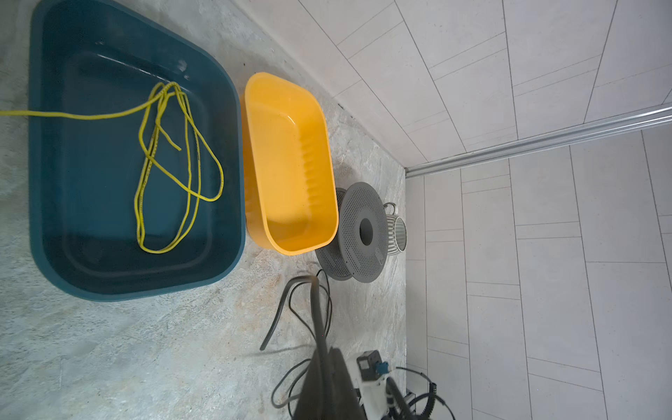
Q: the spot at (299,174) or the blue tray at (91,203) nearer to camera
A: The blue tray at (91,203).
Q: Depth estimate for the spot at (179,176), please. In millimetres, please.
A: Roughly 291 millimetres.
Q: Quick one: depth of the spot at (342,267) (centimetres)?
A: Roughly 53.0 centimetres.
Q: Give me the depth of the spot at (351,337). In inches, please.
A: Roughly 21.4 inches.
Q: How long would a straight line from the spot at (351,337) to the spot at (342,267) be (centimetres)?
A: Roughly 15.6 centimetres.
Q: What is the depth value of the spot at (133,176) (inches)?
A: Roughly 10.1 inches.
